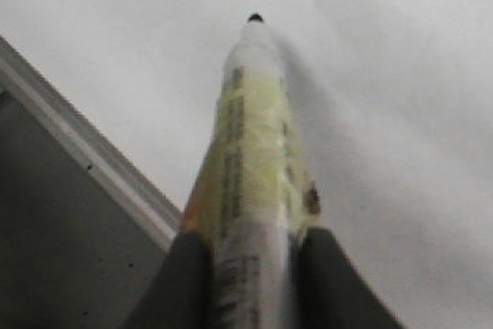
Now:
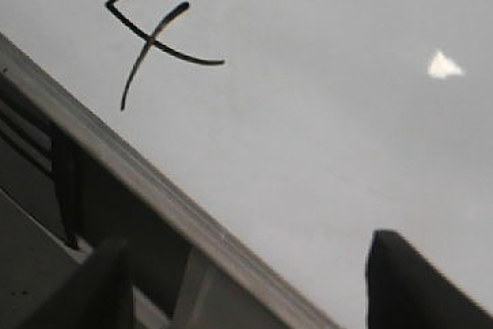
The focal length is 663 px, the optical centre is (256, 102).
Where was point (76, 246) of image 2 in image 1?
hidden
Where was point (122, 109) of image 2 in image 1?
hidden
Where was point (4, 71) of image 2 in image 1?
[90, 167]
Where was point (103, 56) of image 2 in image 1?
hidden
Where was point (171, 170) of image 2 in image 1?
out of view
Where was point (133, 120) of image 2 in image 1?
hidden
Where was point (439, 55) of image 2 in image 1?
out of view
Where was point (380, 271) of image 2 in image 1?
on the gripper
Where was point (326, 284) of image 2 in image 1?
out of view
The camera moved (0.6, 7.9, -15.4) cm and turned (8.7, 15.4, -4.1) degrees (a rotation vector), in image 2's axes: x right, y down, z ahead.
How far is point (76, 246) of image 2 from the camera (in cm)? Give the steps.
Match in image 1: hidden, so can't triangulate
Depth ≈ 74.4 cm
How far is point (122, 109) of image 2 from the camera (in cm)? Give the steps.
Match in image 1: hidden, so can't triangulate
Depth ≈ 38.2 cm
